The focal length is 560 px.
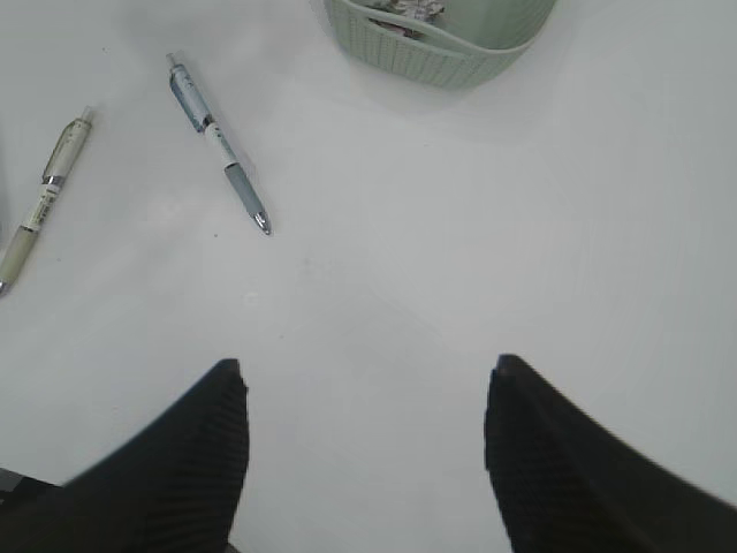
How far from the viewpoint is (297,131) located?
420 millimetres

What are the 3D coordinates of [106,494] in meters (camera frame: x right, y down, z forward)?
(-0.033, 0.030, 0.071)

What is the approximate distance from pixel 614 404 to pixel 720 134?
22.7cm

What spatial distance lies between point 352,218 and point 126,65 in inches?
7.84

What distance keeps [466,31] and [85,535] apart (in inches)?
17.25

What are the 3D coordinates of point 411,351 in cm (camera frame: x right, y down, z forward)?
(2.9, 7.0, 40.7)

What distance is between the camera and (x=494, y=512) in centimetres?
39.8

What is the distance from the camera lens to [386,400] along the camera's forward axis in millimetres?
401

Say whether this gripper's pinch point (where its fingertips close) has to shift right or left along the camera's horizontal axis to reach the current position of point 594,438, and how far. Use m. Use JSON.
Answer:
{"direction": "right", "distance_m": 0.035}

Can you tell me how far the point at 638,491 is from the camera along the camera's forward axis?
7.1 cm

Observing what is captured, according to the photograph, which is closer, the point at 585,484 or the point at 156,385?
the point at 585,484

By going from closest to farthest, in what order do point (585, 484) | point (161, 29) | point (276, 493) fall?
point (585, 484) → point (276, 493) → point (161, 29)

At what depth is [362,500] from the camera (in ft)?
1.286

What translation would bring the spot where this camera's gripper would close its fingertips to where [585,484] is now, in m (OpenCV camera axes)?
(0.029, 0.004, -0.048)

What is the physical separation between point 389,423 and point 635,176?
0.263 meters

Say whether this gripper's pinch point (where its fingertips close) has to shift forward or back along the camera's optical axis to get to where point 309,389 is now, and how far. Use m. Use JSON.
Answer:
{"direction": "forward", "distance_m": 0.277}

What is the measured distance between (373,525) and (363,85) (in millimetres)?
316

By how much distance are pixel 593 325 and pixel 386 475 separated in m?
0.186

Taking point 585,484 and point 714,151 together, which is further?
point 714,151

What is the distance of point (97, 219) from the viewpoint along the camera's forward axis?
40.0 cm

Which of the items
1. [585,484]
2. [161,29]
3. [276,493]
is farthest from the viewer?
[161,29]

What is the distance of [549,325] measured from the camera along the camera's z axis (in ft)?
1.369

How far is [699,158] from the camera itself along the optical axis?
0.442 metres

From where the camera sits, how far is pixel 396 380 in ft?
1.323

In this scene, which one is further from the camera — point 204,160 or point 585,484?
point 204,160

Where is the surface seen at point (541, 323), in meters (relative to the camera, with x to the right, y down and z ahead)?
(0.126, 0.050, 0.417)

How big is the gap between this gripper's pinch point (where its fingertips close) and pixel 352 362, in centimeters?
28.6
